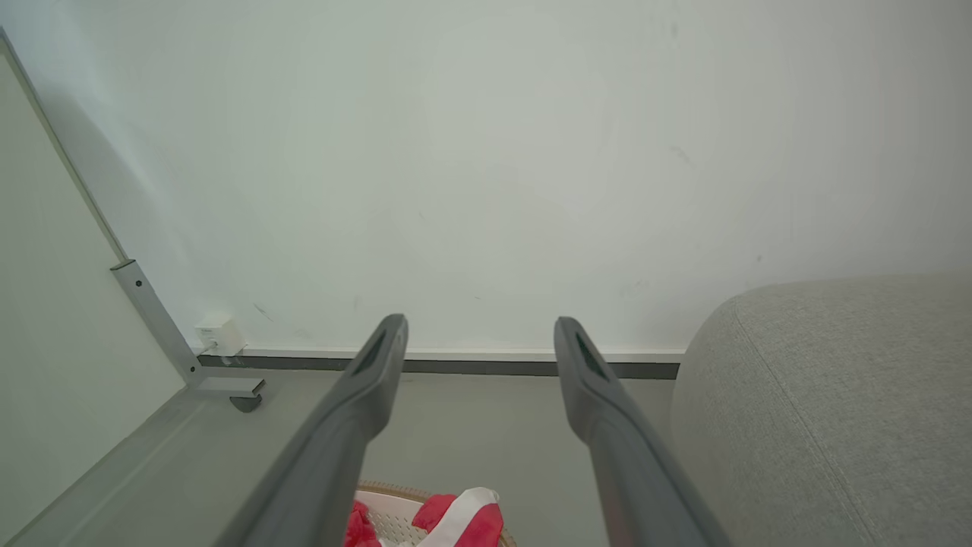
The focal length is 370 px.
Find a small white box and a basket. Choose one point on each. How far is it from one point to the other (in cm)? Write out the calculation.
Small white box: pixel (217, 331), depth ≈ 89.7 cm
Basket: pixel (392, 502), depth ≈ 46.6 cm
Gap in the image plane ≈ 57.1 cm
Depth gap = 89.7 - 46.6 = 43.1 cm
Distance = √(gap in the image plane² + depth gap²) = √(57.1² + 43.1²) = 71.5 cm
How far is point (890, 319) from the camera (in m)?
0.285
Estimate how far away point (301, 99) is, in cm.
61.0
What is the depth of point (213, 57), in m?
0.602
